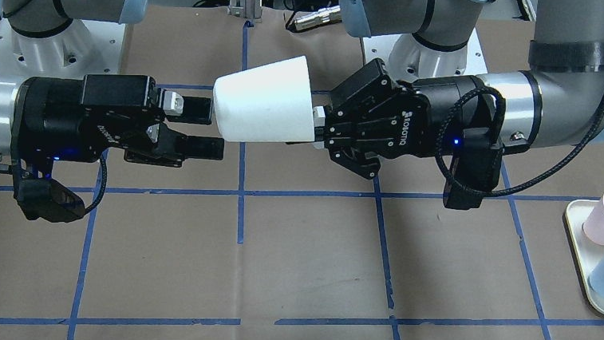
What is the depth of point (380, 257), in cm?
91.2
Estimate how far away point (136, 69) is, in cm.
110.3
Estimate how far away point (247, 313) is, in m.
0.86
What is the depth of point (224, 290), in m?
0.88
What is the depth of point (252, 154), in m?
1.01
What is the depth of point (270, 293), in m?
0.87
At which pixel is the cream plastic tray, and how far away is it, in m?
(586, 252), 0.938 m
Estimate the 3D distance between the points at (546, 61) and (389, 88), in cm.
14.8
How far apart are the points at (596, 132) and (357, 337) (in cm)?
44.9
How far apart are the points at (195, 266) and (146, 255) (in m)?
0.08
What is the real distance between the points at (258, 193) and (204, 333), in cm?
26.7
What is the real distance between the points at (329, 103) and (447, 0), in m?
0.56
